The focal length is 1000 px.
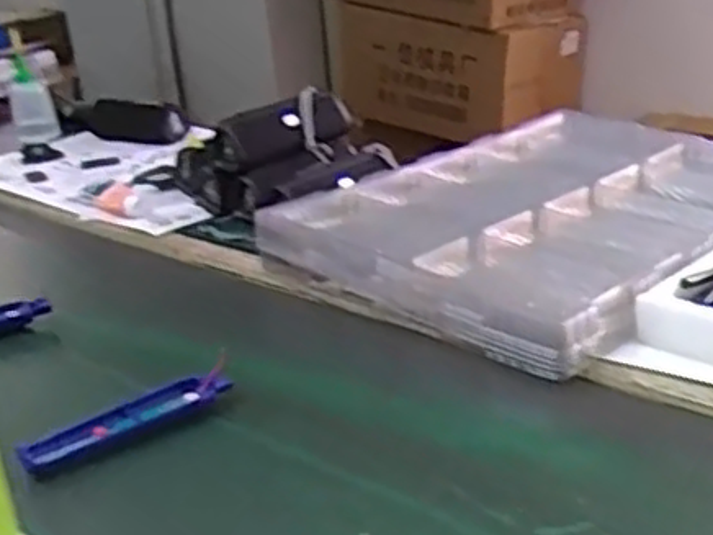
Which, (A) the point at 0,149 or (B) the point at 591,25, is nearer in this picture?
(A) the point at 0,149

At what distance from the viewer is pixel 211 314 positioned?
1098mm

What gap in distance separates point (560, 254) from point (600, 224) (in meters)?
0.071

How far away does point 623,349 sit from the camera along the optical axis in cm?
84.7

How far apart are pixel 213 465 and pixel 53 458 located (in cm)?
12.0

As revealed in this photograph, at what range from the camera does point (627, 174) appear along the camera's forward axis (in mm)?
1207

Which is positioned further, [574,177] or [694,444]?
[574,177]

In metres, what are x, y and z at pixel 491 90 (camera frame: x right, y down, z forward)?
(0.348, -0.455, 2.573)

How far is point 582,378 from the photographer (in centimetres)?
84.8

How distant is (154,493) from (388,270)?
303 millimetres

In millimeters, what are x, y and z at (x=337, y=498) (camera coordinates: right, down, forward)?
(-13, 165, 716)

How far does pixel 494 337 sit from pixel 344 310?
18.5 cm

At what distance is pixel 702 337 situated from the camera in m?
0.803

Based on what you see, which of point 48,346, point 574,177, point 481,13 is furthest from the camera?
point 481,13

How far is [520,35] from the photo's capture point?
2.563 m

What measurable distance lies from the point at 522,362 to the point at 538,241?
0.832 feet

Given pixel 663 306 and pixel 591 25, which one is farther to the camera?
pixel 591 25

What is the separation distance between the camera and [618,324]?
851mm

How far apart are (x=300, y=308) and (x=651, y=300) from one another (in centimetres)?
37.5

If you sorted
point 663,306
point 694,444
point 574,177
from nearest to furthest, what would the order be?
point 694,444
point 663,306
point 574,177

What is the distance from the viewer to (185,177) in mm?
1394

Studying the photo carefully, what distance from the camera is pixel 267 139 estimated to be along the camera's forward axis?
4.233 feet

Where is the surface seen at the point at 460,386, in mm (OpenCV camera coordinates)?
(91, 104, 869)
